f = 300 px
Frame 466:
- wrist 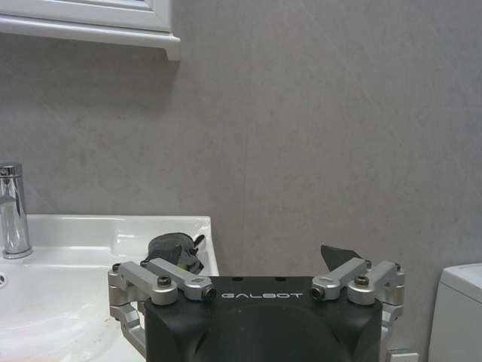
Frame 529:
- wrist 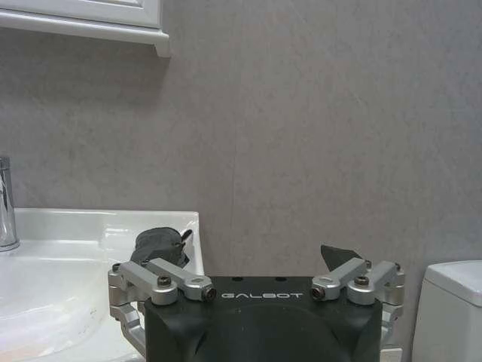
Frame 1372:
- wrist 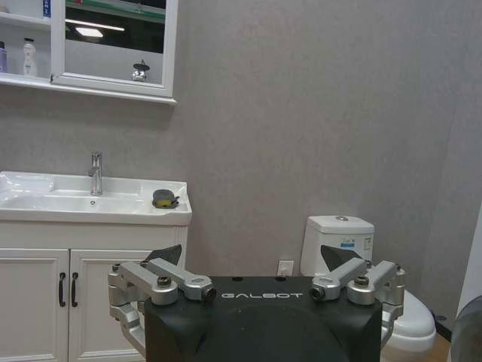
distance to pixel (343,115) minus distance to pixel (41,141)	29.9 cm.
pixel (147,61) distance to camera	126.5 cm.
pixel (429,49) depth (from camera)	165.0 cm.
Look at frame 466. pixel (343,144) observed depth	77.0 cm.
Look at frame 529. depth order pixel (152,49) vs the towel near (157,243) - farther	Pixel (152,49).
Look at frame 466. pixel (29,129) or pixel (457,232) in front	Pixel (29,129).
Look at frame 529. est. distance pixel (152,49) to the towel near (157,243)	43.8 cm.
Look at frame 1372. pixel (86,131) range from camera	133.6 cm.
